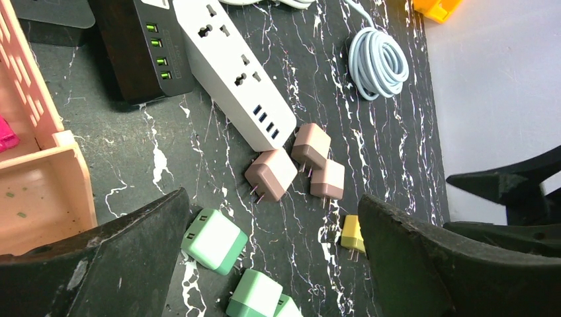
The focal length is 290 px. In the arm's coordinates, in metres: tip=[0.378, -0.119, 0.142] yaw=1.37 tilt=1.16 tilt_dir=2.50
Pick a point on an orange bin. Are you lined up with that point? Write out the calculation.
Orange bin: at (47, 212)
Spot straight below the gripper: (166, 193)
Error right in the picture ≈ -0.079 m
Error up in the picture ≈ -0.012 m
Picture right, in the arm's axes = (cos(yaw), sin(yaw)) = (cos(1.37), sin(1.37)) = (0.199, 0.980)
Picture up, in the arm's axes = (-sin(yaw), cos(yaw)) = (-0.980, 0.199)
Move = error right · picture right + error up · picture up = -0.079 · (0.199, 0.980) + (-0.012) · (-0.980, 0.199) = (-0.004, -0.080) m
Goal = tip + move = (0.378, -0.119) + (-0.004, -0.080) = (0.374, -0.199) m
Length of the move = √((-0.004)² + (-0.080)²) = 0.080 m
Lined up (within 0.02 m)? 0.080 ≥ 0.02, so no
